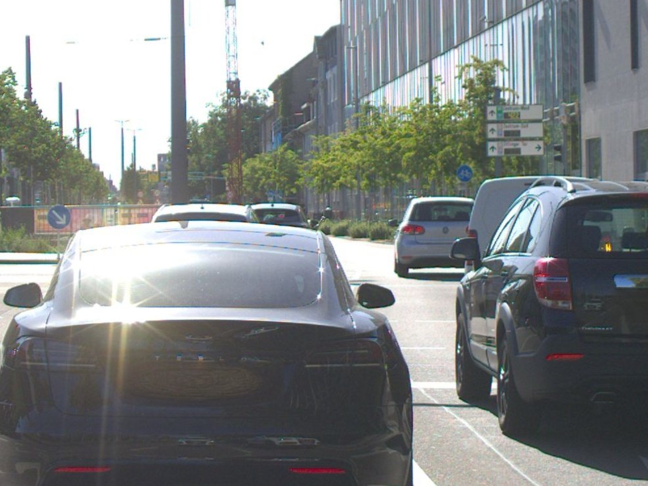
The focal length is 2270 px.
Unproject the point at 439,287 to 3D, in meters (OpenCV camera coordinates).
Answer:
(1.87, 0.72, 36.80)

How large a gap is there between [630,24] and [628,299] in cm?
5978

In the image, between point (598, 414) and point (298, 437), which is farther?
point (598, 414)

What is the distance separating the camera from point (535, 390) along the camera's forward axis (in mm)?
14583

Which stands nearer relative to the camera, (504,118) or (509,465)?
(509,465)

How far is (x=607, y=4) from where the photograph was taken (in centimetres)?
7706

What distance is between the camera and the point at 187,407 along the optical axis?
369 inches

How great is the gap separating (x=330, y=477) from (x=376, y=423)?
338mm

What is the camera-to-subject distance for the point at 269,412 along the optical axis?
31.3 feet

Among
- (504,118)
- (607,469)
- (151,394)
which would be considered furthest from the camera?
(504,118)

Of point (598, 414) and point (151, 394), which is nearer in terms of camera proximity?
point (151, 394)

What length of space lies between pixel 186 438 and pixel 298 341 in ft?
2.02

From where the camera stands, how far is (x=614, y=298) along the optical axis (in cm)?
1420

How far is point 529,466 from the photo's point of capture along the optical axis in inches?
535

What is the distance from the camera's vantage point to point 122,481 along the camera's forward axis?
9.48m

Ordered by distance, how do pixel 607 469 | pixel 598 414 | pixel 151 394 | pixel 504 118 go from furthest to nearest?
pixel 504 118 > pixel 598 414 > pixel 607 469 > pixel 151 394

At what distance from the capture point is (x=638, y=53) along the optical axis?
71.8 metres

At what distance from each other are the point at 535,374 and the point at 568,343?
402 mm

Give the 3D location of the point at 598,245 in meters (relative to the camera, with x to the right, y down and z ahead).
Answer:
(1.72, 0.01, 14.31)

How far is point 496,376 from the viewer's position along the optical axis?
57.4 feet

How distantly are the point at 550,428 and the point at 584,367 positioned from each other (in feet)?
2.53

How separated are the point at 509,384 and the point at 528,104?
181ft

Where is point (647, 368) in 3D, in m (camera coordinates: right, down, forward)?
(1.99, 0.77, 14.11)
